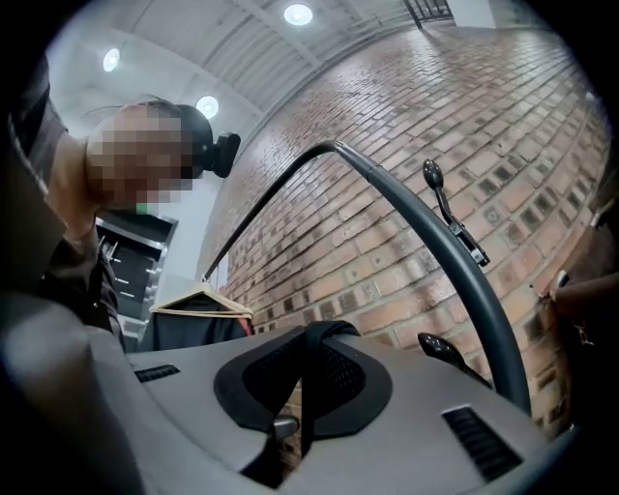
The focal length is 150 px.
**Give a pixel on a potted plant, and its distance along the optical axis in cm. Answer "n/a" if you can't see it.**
n/a

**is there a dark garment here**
yes

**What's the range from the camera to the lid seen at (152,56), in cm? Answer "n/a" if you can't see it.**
n/a

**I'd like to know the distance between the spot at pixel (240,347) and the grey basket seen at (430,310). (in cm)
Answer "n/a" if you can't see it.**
n/a

